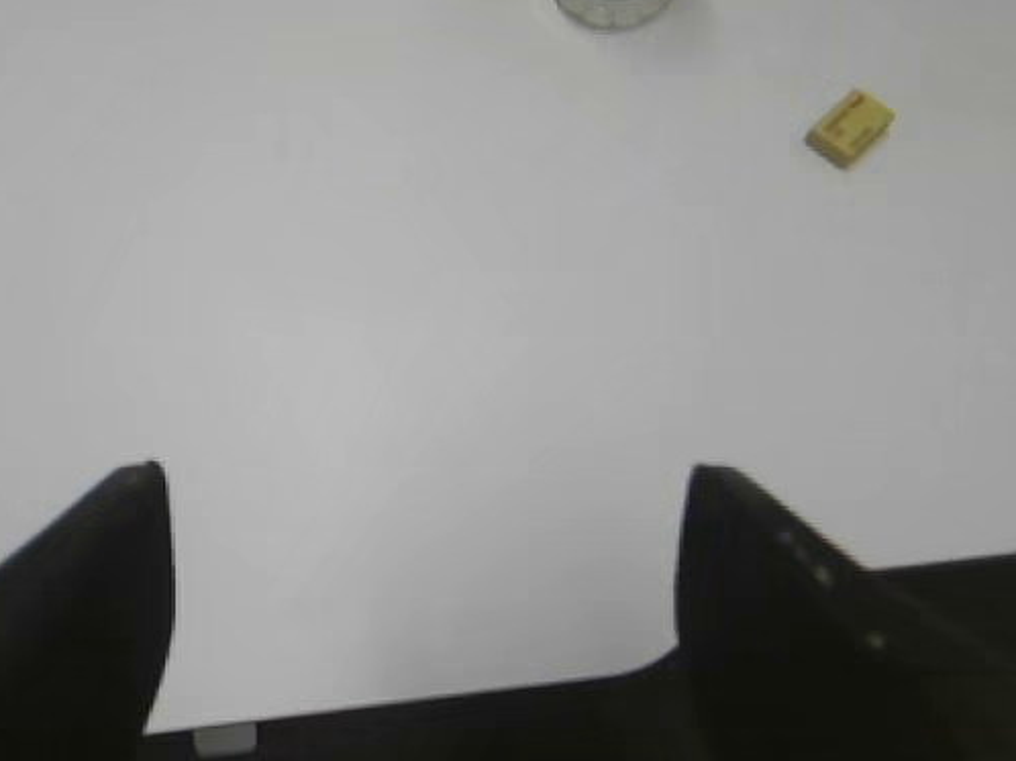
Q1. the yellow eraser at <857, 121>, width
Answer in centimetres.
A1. 2.1 centimeters.

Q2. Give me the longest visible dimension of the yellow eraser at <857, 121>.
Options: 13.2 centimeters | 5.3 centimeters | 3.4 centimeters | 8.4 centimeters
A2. 3.4 centimeters

